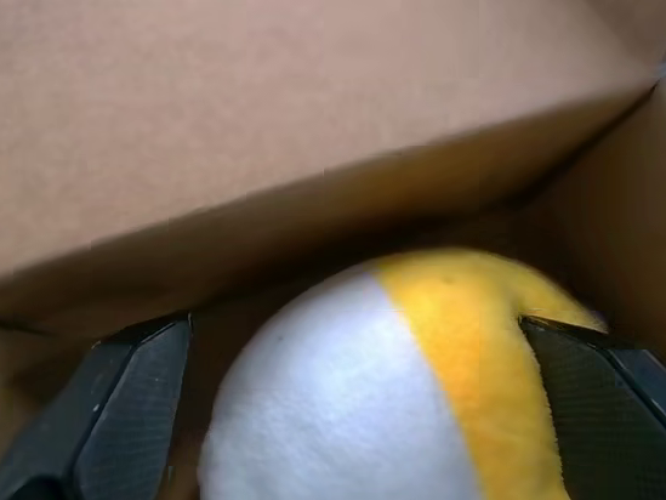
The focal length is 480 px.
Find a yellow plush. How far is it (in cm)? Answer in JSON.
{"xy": [379, 449], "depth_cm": 8.6}
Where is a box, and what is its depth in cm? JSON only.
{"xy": [144, 160], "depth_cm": 7.9}
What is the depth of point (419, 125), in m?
0.086
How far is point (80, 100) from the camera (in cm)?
8.2
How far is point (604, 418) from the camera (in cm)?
7.6
